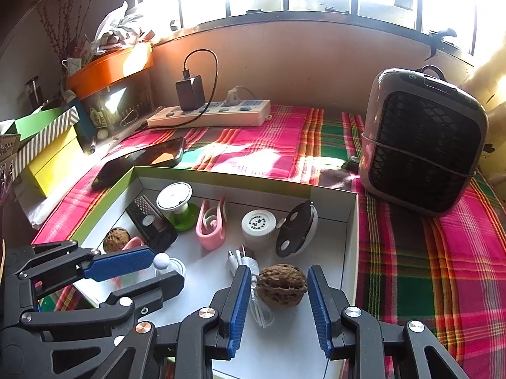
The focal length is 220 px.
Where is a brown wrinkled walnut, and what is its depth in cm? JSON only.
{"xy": [281, 288], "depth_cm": 12.2}
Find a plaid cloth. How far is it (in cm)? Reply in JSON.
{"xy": [457, 272], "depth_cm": 14.2}
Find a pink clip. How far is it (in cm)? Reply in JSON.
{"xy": [209, 228], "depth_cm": 17.0}
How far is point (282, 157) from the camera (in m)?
0.263
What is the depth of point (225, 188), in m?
0.190
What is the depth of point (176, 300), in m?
0.138
